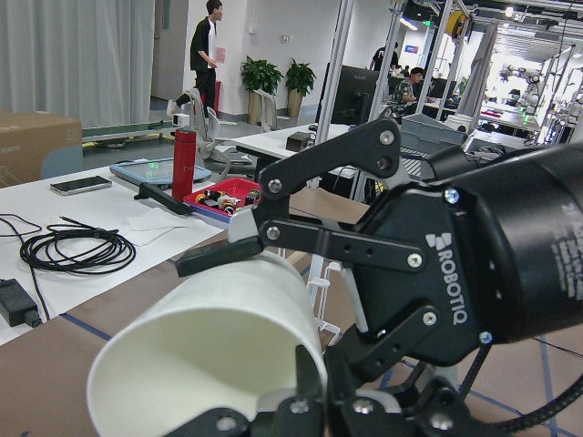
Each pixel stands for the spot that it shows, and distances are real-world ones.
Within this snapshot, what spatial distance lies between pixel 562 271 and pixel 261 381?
0.437ft

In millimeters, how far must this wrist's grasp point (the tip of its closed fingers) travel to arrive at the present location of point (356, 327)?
38

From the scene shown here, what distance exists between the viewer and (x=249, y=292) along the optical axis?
0.493 feet

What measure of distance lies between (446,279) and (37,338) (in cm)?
61.7

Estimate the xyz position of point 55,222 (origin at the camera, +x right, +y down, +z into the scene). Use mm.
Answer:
(-605, 6, 1070)

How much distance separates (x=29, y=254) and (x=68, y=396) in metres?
0.505

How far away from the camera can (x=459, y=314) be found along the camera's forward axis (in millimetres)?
177

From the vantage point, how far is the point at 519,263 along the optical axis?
15.1cm

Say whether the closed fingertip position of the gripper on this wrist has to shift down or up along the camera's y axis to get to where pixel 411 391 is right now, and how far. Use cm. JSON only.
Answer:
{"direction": "down", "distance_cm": 2.0}

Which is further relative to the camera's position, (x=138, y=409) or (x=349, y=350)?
(x=349, y=350)

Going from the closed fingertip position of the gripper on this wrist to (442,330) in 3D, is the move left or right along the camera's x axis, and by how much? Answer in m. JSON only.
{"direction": "right", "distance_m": 0.050}

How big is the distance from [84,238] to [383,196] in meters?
1.007

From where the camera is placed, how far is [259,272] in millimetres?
174

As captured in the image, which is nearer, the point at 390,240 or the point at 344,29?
the point at 390,240

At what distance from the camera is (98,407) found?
0.151 m

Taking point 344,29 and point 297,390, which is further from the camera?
point 344,29

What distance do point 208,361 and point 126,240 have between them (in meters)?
0.920

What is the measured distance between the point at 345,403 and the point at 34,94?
419.7 centimetres

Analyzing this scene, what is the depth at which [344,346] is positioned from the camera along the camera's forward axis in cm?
18.9

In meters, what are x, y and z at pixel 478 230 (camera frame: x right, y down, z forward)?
(0.071, 0.004, 0.163)

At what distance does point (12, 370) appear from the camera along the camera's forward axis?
537 millimetres

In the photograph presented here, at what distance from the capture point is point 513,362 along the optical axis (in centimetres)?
74.3

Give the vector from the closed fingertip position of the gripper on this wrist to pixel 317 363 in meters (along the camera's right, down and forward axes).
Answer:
(-0.005, -0.010, -0.022)

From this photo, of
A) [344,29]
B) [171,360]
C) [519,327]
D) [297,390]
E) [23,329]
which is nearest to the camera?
[297,390]

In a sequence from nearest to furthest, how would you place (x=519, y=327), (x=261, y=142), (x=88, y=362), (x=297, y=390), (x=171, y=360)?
(x=297, y=390), (x=519, y=327), (x=171, y=360), (x=88, y=362), (x=261, y=142)

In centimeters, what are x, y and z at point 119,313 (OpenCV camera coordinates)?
(-28.0, 15.0, 68.0)

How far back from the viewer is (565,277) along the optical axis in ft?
0.496
